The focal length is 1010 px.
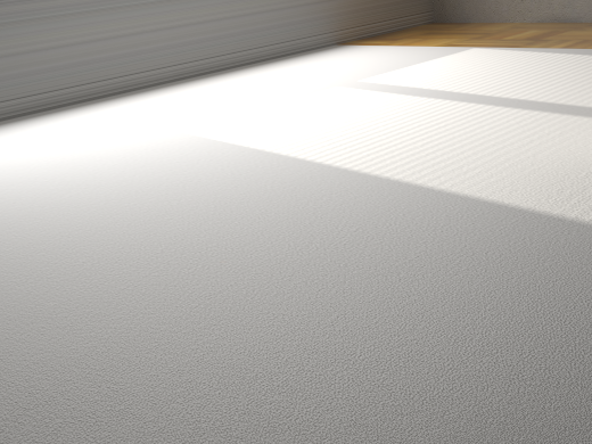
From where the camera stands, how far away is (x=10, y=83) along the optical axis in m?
4.87

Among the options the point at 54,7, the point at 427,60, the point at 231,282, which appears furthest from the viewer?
the point at 427,60

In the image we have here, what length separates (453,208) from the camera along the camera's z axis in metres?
2.95

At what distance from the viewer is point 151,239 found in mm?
2809

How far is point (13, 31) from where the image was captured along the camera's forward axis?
190 inches

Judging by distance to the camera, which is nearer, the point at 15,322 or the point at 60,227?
the point at 15,322

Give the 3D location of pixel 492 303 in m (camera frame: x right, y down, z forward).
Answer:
(0.42, 0.17, 2.24)

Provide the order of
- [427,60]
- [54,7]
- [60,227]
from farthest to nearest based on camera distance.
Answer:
1. [427,60]
2. [54,7]
3. [60,227]

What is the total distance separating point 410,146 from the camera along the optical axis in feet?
12.4

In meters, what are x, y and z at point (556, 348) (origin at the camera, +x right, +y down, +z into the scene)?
(0.49, 0.24, 2.00)

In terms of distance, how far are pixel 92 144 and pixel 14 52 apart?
102cm

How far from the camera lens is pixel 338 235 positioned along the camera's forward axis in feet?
9.06

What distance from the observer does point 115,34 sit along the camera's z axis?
5390 mm

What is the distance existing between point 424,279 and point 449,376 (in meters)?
0.52

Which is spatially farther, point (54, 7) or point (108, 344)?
point (54, 7)

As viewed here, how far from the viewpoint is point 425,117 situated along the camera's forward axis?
4287 mm

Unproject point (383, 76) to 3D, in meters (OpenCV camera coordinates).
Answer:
(0.47, -0.79, 5.48)

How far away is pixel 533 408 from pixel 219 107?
3.28m

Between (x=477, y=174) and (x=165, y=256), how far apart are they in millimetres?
1159

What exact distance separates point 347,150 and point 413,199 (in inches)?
29.1

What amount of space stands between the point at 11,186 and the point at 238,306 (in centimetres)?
155

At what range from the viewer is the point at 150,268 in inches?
101
